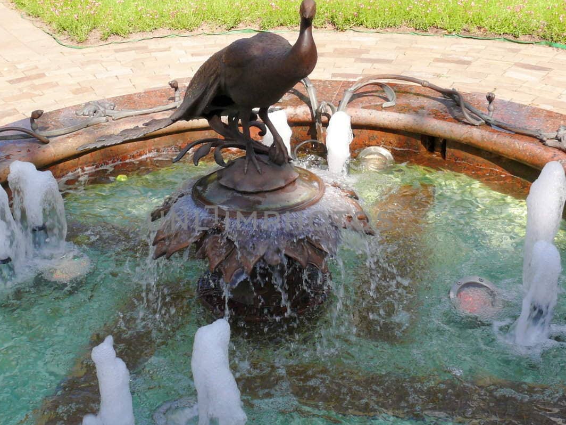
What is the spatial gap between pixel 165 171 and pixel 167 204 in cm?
175

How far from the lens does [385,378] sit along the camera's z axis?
11.5 feet

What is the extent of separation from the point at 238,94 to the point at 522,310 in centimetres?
198

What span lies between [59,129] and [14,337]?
192 centimetres

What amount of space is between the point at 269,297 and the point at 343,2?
21.8ft

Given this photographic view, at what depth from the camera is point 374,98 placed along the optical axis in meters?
5.72

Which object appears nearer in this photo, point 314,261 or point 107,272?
point 314,261

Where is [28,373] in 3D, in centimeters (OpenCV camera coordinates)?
(-137, 87, 357)

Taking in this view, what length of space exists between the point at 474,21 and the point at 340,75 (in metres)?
2.67

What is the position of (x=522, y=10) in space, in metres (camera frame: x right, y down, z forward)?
(3.19, -2.69, 8.99)

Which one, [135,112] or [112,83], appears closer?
[135,112]

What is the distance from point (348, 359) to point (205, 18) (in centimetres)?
701

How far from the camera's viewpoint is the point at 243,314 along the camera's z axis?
4042 mm

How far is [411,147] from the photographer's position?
18.1 feet

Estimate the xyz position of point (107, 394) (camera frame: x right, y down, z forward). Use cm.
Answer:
(-78, 81, 296)

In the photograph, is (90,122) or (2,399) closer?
(2,399)

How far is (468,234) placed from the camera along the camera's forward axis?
15.4 ft

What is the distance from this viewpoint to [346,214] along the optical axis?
3.72 m

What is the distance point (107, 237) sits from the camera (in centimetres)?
478

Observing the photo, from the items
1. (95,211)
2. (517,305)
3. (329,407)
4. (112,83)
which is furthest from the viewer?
(112,83)

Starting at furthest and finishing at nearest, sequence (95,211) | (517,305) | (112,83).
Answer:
(112,83), (95,211), (517,305)

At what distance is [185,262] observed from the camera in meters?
4.60

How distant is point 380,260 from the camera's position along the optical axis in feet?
14.6
